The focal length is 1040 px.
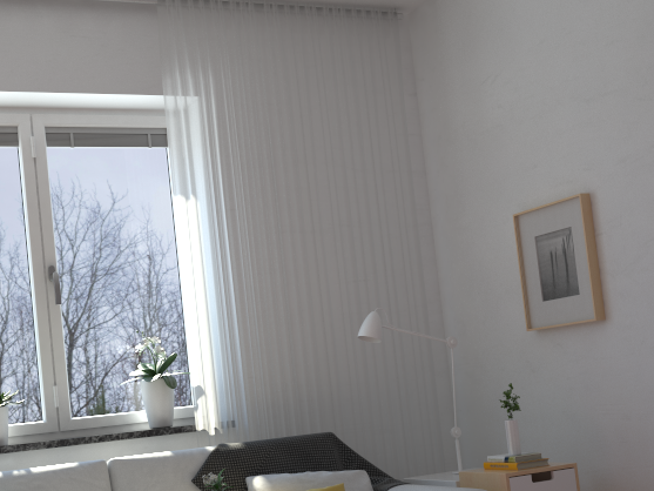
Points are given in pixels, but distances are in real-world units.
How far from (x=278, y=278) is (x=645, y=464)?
5.78 ft

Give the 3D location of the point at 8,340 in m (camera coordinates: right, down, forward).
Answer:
(-1.41, 0.42, 4.51)

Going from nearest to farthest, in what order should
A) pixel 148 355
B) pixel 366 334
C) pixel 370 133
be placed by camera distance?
1. pixel 366 334
2. pixel 148 355
3. pixel 370 133

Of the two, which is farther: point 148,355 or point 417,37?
point 417,37

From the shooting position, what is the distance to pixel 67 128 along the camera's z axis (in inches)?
189

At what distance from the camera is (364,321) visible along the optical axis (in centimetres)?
453

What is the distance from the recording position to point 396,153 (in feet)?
17.2

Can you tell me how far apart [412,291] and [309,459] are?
1.13 metres

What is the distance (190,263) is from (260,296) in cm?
36

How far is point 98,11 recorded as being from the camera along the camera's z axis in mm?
4716

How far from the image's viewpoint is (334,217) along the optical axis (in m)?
5.04

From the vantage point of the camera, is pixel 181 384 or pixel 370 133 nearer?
pixel 181 384

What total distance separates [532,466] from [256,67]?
2210 mm

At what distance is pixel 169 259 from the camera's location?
4943mm

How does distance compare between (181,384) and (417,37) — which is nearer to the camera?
(181,384)

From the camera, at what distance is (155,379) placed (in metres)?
4.50

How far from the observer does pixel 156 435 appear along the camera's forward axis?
4.46 meters

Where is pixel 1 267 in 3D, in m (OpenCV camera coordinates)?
(-1.45, 0.09, 4.55)

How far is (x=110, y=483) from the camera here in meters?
4.07

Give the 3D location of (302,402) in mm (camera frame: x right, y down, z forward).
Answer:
(-113, 726, 4799)

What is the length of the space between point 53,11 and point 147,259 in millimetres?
1189

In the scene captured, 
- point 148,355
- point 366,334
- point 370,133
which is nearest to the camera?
point 366,334

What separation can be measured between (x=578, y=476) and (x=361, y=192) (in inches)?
68.3
